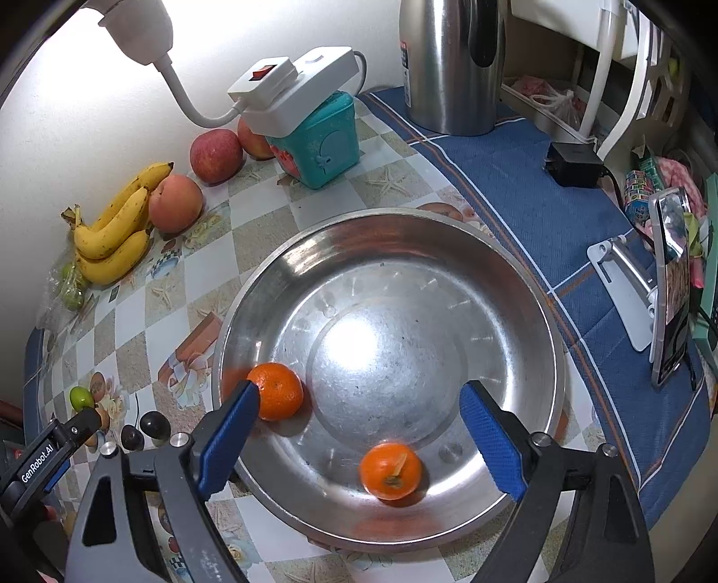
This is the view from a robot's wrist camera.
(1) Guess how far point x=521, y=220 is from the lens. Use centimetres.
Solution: Depth: 21.6 centimetres.
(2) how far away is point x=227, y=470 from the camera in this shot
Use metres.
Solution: It's 0.069 metres away.
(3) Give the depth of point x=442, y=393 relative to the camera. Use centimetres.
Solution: Its depth is about 17.5 centimetres.
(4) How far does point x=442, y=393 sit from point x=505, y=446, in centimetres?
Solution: 11.0 centimetres or so.
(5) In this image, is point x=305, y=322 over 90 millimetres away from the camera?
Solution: Yes
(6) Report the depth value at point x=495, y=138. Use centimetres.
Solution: It's 26.7 centimetres away.
